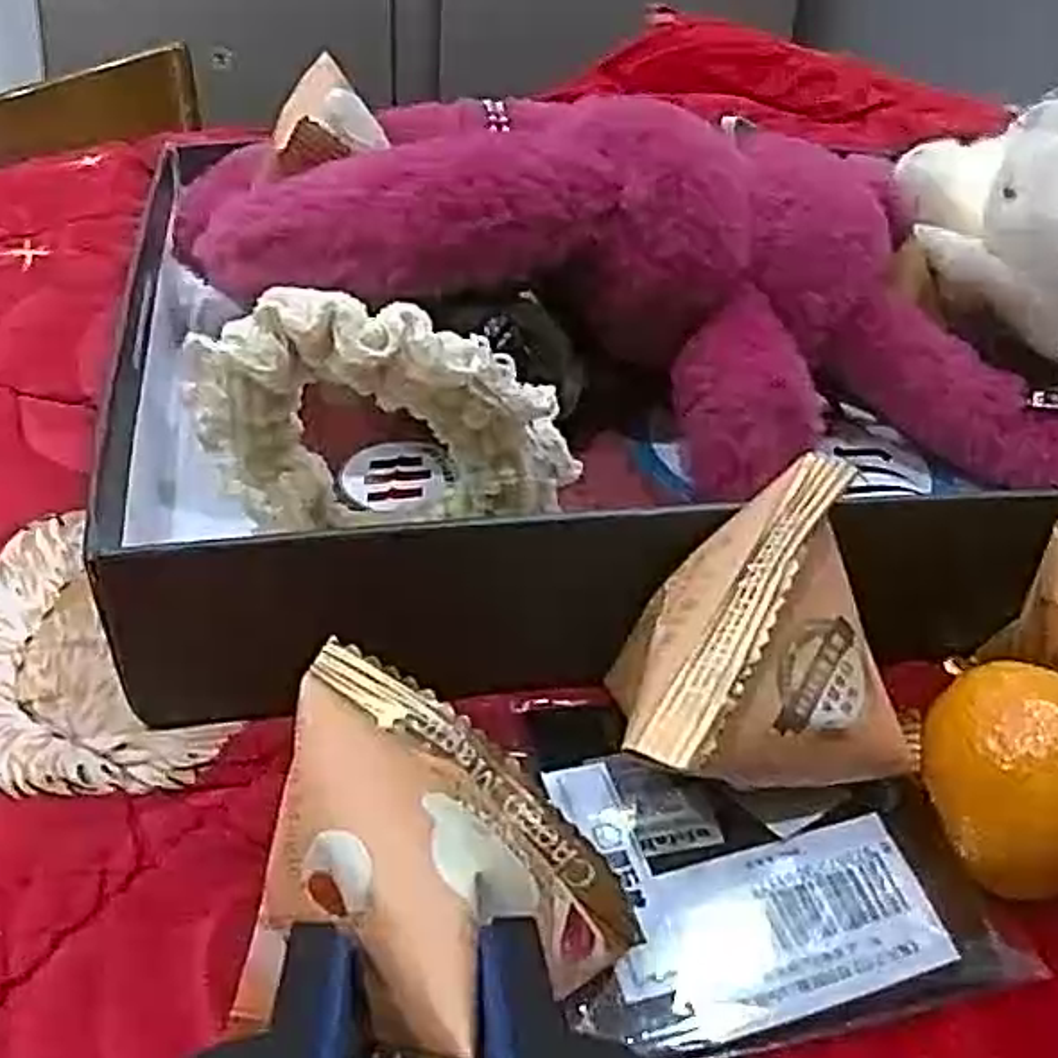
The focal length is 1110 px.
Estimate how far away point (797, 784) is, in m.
0.161
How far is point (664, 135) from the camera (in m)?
0.212
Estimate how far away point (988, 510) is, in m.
0.172
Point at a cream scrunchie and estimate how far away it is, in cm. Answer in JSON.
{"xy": [246, 375], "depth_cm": 17.6}
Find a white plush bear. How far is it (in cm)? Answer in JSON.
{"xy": [1033, 223], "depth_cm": 20.7}
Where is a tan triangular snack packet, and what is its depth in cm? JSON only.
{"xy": [745, 675], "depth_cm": 14.4}
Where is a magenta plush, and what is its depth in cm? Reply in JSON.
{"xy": [725, 262], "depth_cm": 21.3}
